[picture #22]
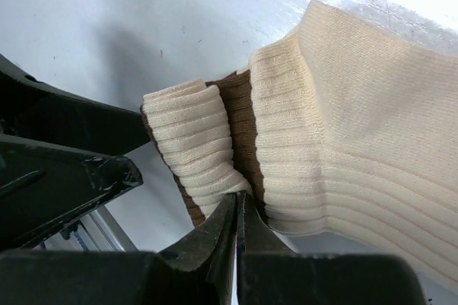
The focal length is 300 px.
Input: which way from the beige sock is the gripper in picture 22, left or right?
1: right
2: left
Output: 2: left
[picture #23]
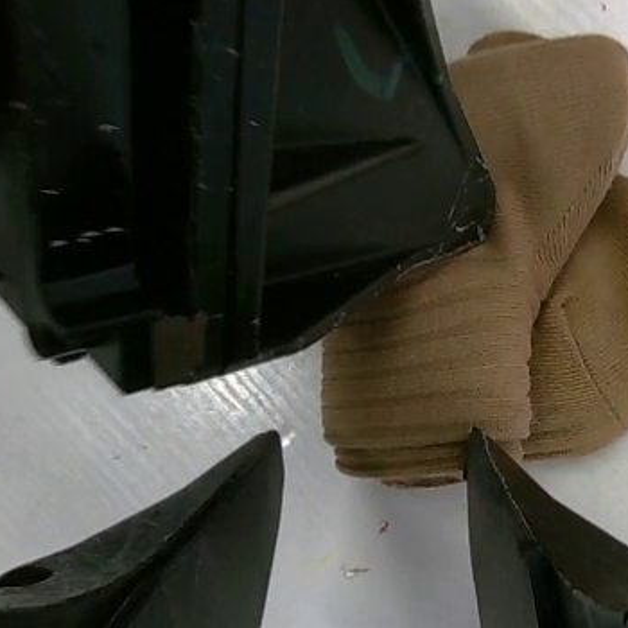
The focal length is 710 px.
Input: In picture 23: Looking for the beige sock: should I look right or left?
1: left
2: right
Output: 2: right
